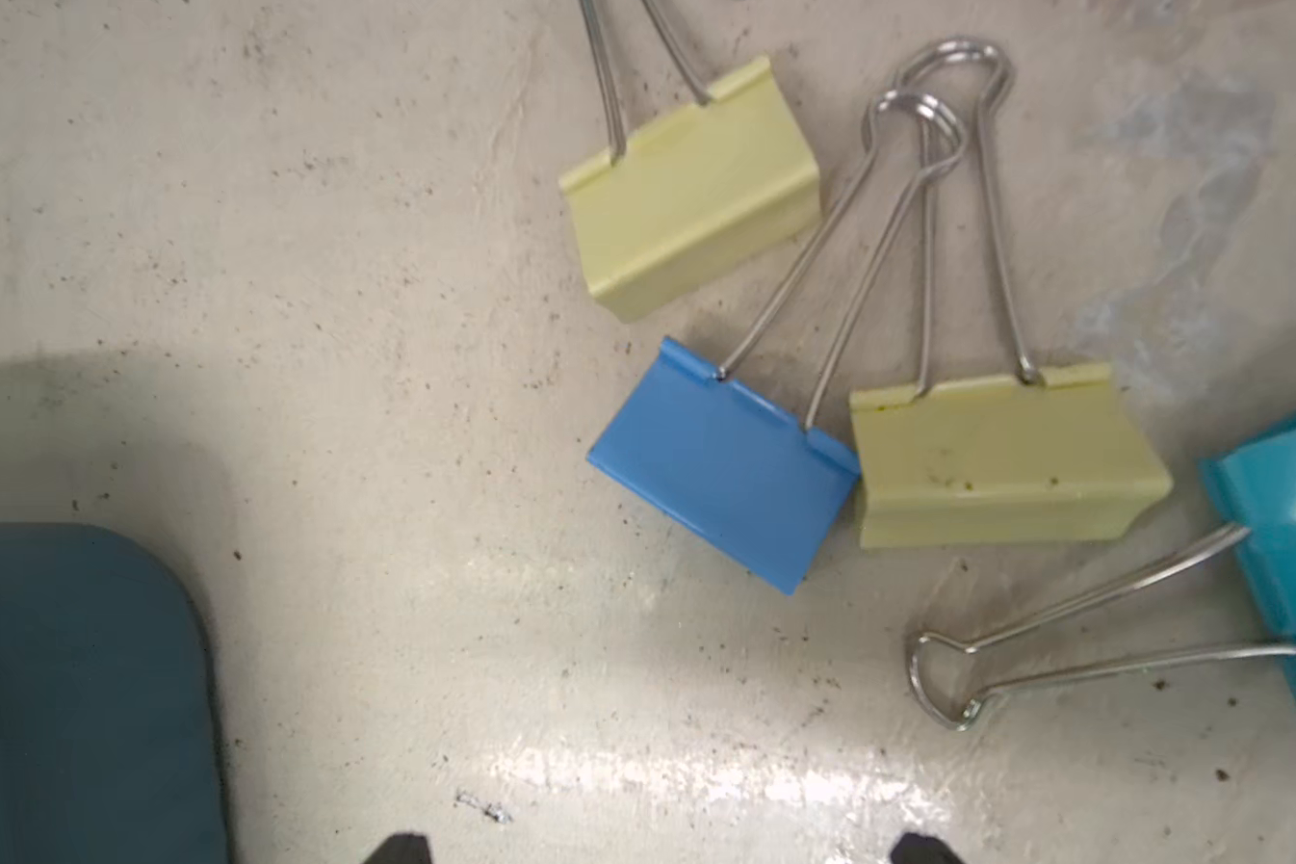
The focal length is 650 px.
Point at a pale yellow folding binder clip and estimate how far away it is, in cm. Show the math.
Location: (1015, 457)
Edges: (981, 40), (1018, 542)
Span in the image = sqrt((1018 - 981)^2 + (542 - 40)^2) = 503 px
True span: about 9.9 cm
Depth = focal length * true span / span in the image = 650 * 9.9 / 503 = 12.8 cm
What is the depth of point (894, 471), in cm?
12.6
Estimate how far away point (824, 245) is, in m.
0.149
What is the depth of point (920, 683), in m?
0.148
